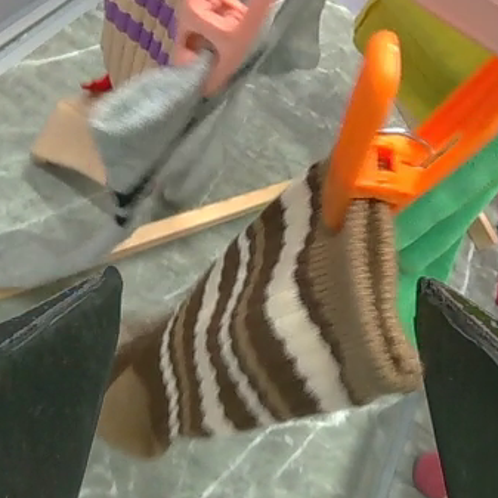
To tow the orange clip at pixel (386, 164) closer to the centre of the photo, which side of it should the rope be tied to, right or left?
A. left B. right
A
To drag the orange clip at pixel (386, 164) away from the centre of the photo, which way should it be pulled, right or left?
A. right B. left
A
